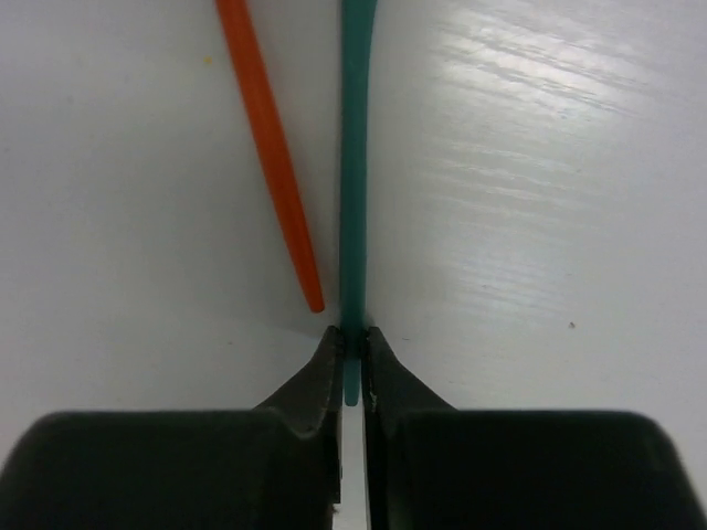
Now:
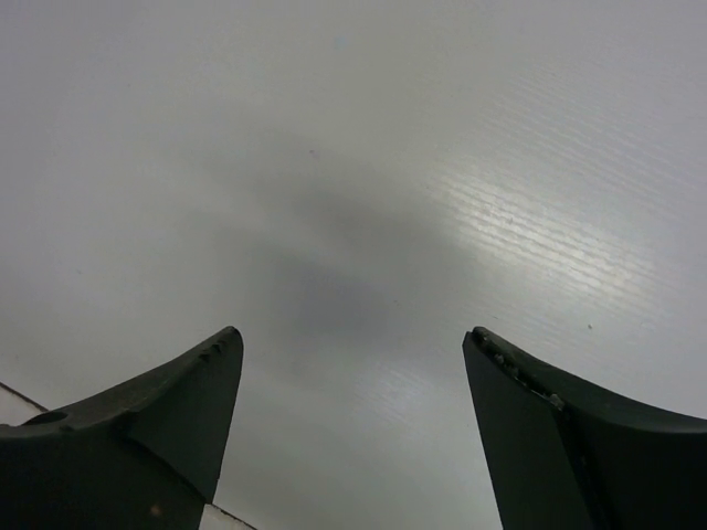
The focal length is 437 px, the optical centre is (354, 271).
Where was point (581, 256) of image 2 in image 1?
[543, 210]
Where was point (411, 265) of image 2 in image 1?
[229, 285]
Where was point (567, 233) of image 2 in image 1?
[510, 170]
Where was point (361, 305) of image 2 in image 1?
[172, 360]
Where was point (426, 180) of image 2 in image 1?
[195, 116]
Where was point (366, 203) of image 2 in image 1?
[96, 191]
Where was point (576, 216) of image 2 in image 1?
[525, 132]
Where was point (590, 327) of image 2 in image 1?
[568, 324]
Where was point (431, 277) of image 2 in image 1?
[271, 298]
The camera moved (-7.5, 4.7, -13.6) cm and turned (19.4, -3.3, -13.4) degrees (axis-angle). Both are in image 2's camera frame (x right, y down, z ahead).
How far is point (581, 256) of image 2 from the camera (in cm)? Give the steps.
Same point in image 1: (543, 210)
Lens distortion: small
Without the rotation = (543, 210) rotated by (-19.4, 3.3, 13.4) degrees = (571, 410)
Parallax in y = 410 − 256 = 154 px
Pixels from centre = 410 − 271 = 139 px
Depth = (focal length × move down − pixels from centre × move ahead) / parallax = (437 × 4.7 − 139 × (-13.6)) / 154 = (2053.9 − (-1890.4)) / 154 = 3944.3 / 154 = 25.6 cm
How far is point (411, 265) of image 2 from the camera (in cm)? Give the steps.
Same point in image 1: (229, 285)
Lens distortion: small
Without the rotation = (229, 285) rotated by (-19.4, 3.3, 13.4) degrees = (232, 409)
Parallax in x = 232 − 411 = -179 px
Pixels from centre = 232 − 354 = -122 px
Depth = (focal length × move right − pixels from centre × move ahead) / parallax = (437 × (-7.5) − (-122) × (-13.6)) / (-179) = (-3277.5 − 1659.2) / (-179) = -4936.7 / (-179) = 27.6 cm
